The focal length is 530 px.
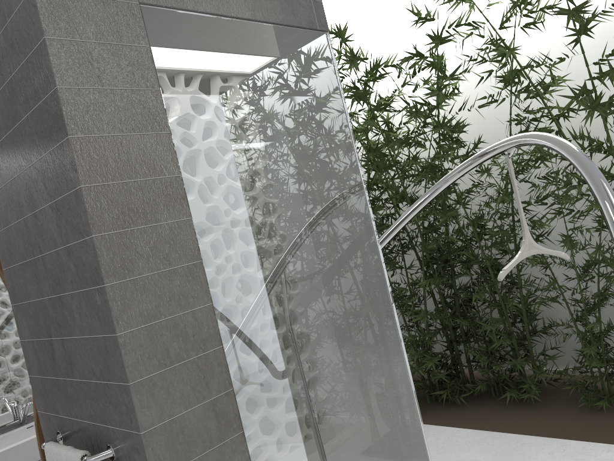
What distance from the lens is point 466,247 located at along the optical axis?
15.9 ft

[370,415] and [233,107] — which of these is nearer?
[233,107]

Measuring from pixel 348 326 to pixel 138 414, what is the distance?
0.88 metres

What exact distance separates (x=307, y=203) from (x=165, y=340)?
75cm

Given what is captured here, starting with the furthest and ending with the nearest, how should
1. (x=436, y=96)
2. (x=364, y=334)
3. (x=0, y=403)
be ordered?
(x=436, y=96)
(x=0, y=403)
(x=364, y=334)

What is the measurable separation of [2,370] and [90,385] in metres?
2.20

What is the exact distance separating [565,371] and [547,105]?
7.29 ft

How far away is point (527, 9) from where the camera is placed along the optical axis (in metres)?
4.20

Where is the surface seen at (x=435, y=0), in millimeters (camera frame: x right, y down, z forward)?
(1197, -2145, 4973)

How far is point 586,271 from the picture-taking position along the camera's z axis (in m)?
3.93

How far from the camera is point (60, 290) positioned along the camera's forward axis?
161cm

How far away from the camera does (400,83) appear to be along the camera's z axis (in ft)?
17.6

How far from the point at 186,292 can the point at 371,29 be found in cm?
465

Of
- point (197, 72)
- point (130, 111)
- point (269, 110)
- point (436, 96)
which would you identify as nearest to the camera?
point (130, 111)

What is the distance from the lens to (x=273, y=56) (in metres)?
1.98

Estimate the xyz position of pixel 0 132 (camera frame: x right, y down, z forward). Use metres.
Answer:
(-1.00, -0.32, 1.73)

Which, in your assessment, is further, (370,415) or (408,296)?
(408,296)

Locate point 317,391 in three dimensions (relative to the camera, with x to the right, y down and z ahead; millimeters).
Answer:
(37, 561, 1860)

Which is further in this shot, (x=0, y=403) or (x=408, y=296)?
(x=408, y=296)

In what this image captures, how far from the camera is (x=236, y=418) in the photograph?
161cm

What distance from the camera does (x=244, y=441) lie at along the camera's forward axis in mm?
1613

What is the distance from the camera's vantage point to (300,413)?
1789mm

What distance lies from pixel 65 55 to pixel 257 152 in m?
0.67
